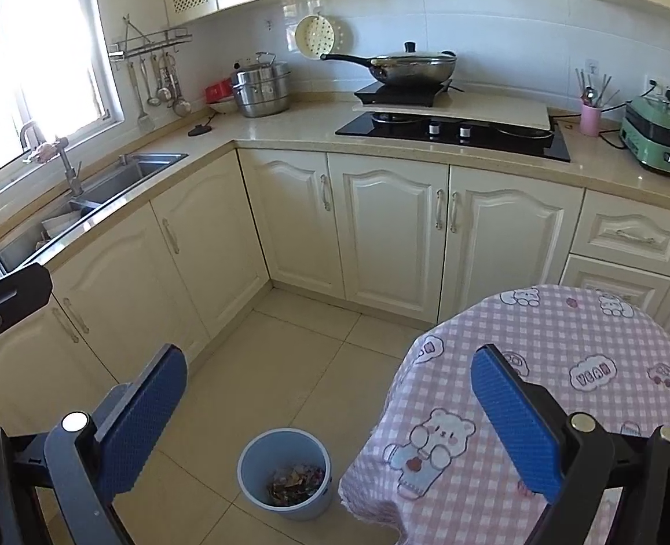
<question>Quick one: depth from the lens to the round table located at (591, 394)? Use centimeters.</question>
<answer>40.6 cm</answer>
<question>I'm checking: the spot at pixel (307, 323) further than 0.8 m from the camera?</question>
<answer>yes</answer>
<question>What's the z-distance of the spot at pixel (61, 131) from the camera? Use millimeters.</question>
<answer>1163 mm</answer>
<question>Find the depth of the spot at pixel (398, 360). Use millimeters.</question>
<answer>1356 mm</answer>
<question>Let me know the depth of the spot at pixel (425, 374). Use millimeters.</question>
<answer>495 mm</answer>
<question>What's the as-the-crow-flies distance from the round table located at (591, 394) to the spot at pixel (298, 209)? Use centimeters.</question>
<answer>114.8 cm</answer>
